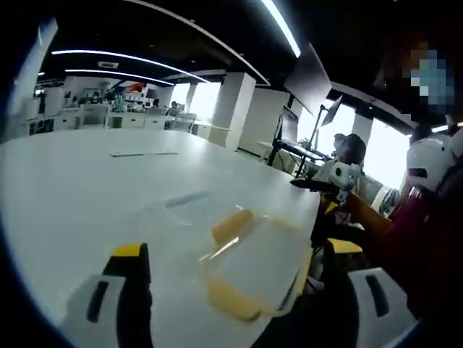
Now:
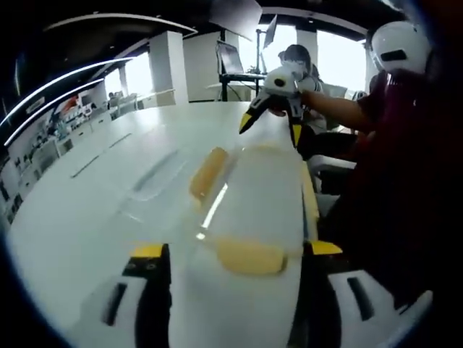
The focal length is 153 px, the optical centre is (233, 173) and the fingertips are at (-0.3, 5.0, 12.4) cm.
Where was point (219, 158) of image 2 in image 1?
[244, 217]
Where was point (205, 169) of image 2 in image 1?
[228, 220]
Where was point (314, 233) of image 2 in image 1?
[291, 304]
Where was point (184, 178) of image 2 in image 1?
[208, 220]
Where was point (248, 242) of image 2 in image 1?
[236, 290]
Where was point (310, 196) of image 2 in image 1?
[302, 276]
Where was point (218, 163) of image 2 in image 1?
[241, 221]
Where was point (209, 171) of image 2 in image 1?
[231, 224]
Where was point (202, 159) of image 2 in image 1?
[229, 212]
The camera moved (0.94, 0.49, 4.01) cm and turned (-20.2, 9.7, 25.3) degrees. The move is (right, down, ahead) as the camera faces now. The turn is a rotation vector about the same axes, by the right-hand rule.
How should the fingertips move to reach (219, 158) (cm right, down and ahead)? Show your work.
Same point in image 1: (244, 217)
Lens distortion: small
Corrected for the turn = (244, 217) rotated by (20.2, -9.7, -25.3) degrees = (224, 160)
Shift in x = 224 - 219 = 5 px, too small to triangulate
Depth ≈ 24.0 cm
Right of the camera = (x - centre x) * depth / focal length = (219 - 233) * 24.0 / 153 = -2.2 cm
Down from the camera = (y - centre y) * depth / focal length = (158 - 173) * 24.0 / 153 = -2.4 cm
From the fingertips = (right, down, depth) - fingertips = (-2.2, -2.4, 24.0) - (-0.3, 5.0, 12.4) = (-1.9, -7.4, 11.6) cm
Between the fingers? no
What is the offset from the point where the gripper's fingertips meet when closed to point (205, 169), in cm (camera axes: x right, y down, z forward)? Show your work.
Same point in image 1: (228, 220)
Lens distortion: small
Corrected for the turn = (228, 220) rotated by (20.2, -9.7, -25.3) degrees = (212, 170)
Shift in x = 212 - 205 = 7 px, too small to triangulate
Depth ≈ 20.4 cm
Right of the camera ≈ -3.9 cm
Down from the camera ≈ -0.5 cm
From the fingertips = (right, down, depth) - fingertips = (-3.9, -0.5, 20.4) - (-0.3, 5.0, 12.4) = (-3.6, -5.5, 8.0) cm
Between the fingers? no
